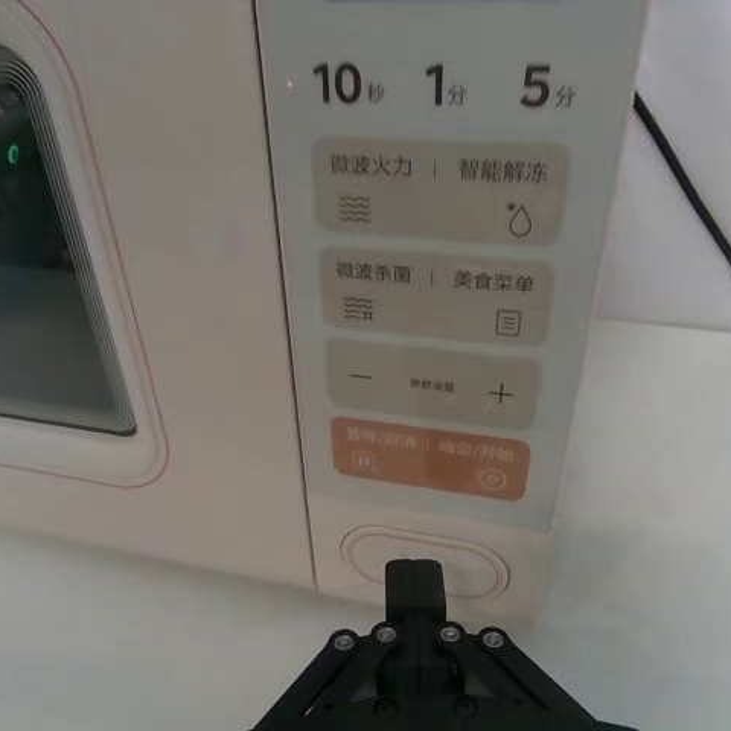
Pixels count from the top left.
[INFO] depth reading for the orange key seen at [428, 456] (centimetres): 17.6
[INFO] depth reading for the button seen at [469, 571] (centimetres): 19.8
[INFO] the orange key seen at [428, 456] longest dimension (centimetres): 5.8
